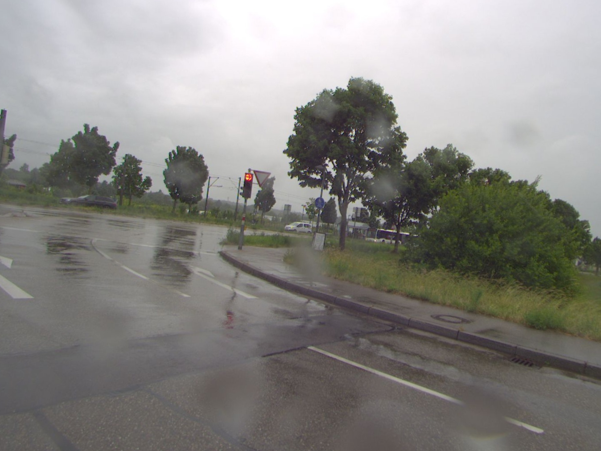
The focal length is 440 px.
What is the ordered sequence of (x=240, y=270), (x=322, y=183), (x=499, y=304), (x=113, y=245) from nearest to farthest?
(x=499, y=304) < (x=240, y=270) < (x=113, y=245) < (x=322, y=183)

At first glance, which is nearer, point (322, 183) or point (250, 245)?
point (250, 245)

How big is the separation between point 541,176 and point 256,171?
14.3m

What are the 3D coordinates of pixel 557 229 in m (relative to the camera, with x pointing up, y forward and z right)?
(-0.21, 19.85, 12.18)

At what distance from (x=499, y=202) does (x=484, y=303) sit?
11.1 m

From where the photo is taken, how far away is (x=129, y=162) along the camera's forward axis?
6877 centimetres

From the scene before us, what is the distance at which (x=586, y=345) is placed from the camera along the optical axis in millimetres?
7421

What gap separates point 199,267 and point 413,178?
20754 mm

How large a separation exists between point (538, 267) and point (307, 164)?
41.4 ft

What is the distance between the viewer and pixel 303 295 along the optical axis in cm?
1018

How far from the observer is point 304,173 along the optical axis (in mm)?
27377

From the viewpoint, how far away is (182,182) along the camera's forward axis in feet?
194

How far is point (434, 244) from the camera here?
2141 cm

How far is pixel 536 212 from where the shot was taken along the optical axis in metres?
19.6

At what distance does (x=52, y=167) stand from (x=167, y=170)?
56.8 ft

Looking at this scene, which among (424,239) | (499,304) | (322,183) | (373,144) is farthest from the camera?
(322,183)

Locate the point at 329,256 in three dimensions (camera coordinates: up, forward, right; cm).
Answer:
(-117, 1730, 118)

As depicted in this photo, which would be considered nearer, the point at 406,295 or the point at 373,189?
the point at 406,295

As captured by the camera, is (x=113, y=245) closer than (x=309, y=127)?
Yes

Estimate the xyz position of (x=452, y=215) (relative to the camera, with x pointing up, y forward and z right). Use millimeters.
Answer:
(433, 18718, 6672)

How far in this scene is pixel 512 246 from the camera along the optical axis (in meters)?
18.8

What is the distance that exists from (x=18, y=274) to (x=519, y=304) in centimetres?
1040

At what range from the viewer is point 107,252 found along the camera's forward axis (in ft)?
43.6
